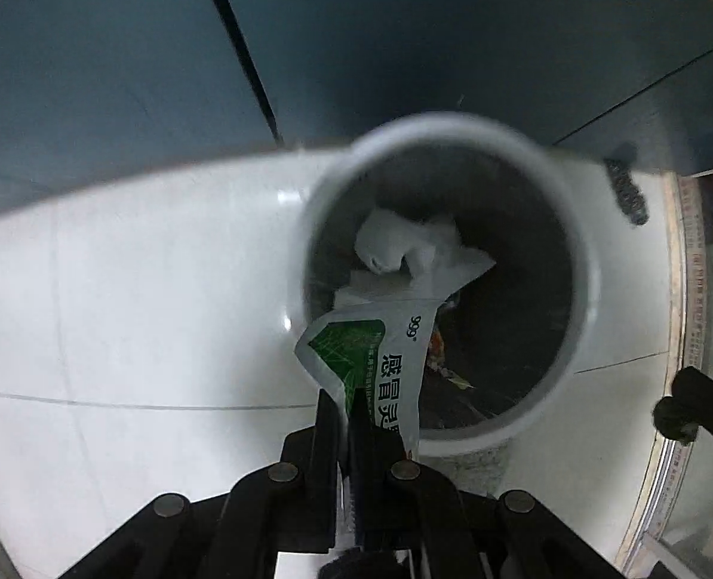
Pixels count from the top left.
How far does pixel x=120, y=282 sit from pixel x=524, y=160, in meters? Around 0.598 m.
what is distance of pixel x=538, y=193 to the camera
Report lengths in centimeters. Around 29.3 cm.
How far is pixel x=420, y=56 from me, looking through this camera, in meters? Around 0.265 m.
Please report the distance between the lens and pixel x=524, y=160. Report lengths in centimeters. Around 28.0 cm.
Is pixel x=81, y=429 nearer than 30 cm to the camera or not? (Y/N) N.
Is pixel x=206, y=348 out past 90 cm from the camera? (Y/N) N.
